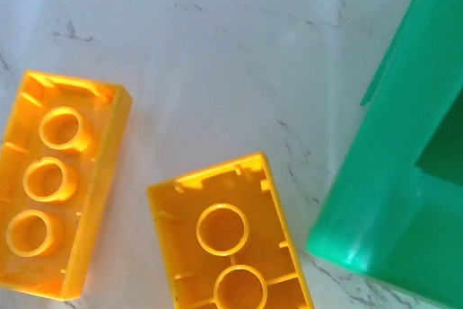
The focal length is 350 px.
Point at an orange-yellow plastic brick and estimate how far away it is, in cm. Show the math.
Location: (39, 217)
Opposite edges: (18, 290), (76, 78)
Span in the image = √((76 − 18)² + (290 − 78)²) = 220 px
True span ≈ 6.3 cm
Depth = focal length × true span ÷ span in the image = 350 × 6.3 ÷ 220 = 10.0 cm
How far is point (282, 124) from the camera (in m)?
0.114
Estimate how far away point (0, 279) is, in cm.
9.6
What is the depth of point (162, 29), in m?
0.123
